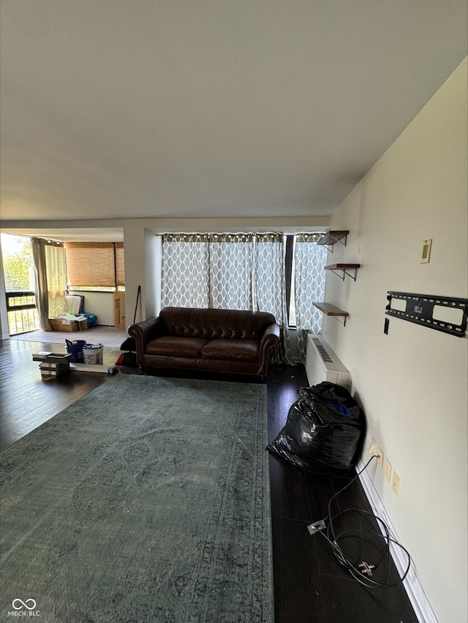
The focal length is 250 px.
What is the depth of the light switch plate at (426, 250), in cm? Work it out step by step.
Endpoints: (428, 239), (424, 264)
Physical size ≈ 11.3 cm
Size in pixels = √((428 − 424)² + (264 − 239)²) = 25 px
Depth = focal length × physical size ÷ size in pixels = 250 × 11.3 ÷ 25 = 113.0 cm
